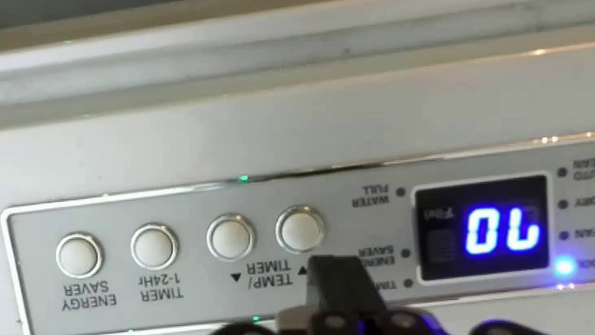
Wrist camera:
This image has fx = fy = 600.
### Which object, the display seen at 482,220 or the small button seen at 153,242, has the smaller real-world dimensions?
the small button

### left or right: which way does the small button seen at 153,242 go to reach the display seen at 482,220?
right

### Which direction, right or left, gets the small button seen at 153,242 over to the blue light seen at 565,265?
right

